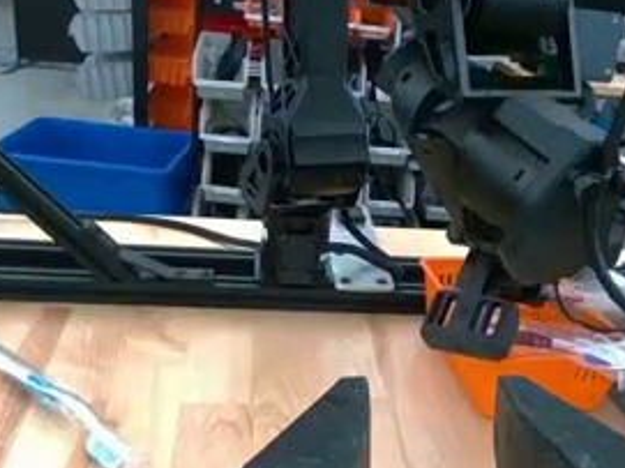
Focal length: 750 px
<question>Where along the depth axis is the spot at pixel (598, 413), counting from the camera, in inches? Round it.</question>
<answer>20 in.</answer>
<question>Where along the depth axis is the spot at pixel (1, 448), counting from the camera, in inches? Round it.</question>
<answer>17 in.</answer>
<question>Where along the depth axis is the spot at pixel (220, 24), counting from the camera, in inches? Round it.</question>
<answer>96 in.</answer>
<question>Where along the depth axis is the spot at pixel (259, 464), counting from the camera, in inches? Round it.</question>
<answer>3 in.</answer>
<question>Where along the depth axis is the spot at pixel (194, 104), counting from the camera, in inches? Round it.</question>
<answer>99 in.</answer>
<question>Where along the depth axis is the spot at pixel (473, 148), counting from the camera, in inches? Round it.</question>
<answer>14 in.</answer>
